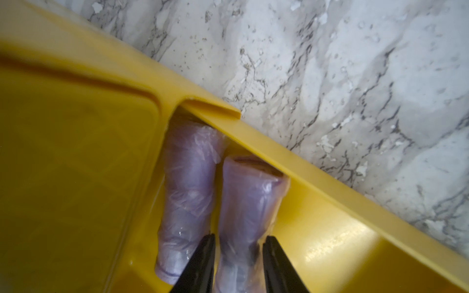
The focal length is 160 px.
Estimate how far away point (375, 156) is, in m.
0.100
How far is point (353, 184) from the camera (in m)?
0.106
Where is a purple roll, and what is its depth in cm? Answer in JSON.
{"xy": [194, 145], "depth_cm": 9.2}
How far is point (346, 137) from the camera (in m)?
0.104
